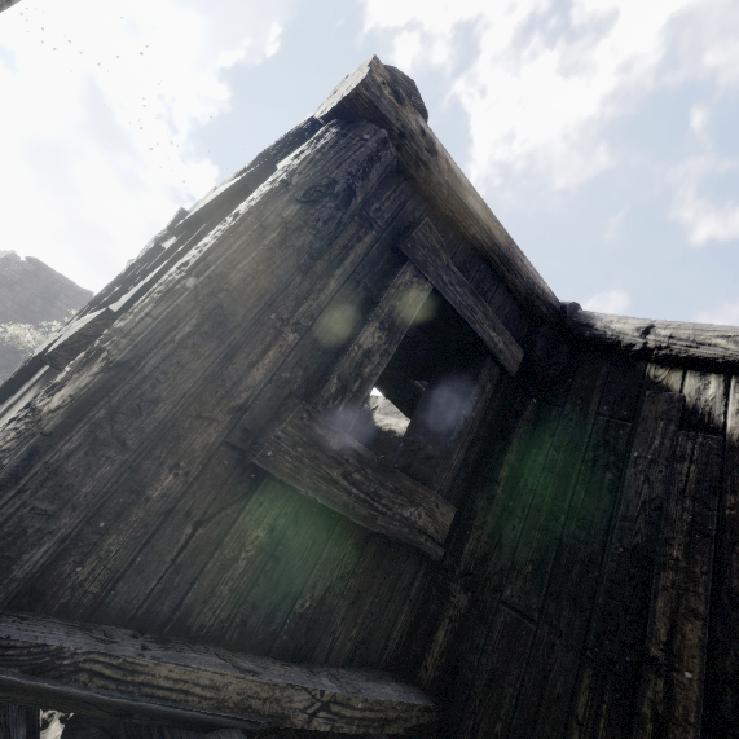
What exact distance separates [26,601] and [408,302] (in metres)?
1.83

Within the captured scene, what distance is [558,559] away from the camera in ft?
7.65

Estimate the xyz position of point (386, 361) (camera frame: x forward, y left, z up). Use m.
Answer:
(2.08, -0.09, 0.04)

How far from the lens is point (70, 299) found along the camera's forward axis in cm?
2305

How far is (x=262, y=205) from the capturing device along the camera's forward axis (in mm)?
1734

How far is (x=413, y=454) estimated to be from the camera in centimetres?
256

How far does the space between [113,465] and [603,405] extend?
282 centimetres

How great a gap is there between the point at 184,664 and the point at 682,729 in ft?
6.28

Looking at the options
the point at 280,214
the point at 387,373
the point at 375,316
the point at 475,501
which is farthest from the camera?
the point at 387,373

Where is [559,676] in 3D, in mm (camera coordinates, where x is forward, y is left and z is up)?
(2005, -920, -1473)

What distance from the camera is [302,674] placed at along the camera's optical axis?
1.73 meters

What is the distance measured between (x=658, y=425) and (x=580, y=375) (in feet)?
2.29

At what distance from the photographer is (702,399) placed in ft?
7.96

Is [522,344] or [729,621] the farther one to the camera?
[522,344]

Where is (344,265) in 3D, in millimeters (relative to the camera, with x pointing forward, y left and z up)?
(2002, 117, 508)

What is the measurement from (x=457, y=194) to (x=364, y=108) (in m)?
0.74

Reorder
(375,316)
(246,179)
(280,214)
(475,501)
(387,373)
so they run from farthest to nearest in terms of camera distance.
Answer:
(387,373), (475,501), (246,179), (375,316), (280,214)

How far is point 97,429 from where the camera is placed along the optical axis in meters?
1.30

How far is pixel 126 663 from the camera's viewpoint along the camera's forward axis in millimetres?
1258

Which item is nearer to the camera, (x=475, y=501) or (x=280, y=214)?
(x=280, y=214)

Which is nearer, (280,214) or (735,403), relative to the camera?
(280,214)

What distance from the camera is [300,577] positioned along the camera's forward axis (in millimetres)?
1846

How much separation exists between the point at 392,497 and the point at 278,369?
2.89ft
